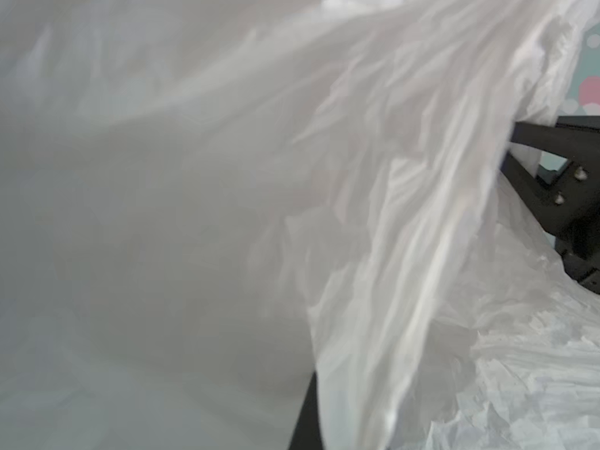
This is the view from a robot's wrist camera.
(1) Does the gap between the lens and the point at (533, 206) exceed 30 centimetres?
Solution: No.
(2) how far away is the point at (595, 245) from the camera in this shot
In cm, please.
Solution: About 19.0 centimetres.
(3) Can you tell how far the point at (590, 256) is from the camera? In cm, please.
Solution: About 19.1 centimetres.
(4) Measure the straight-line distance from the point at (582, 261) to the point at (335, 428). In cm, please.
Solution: About 18.6 centimetres.
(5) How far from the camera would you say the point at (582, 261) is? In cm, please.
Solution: About 19.5 centimetres.
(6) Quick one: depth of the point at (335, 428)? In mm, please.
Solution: About 77 millimetres.
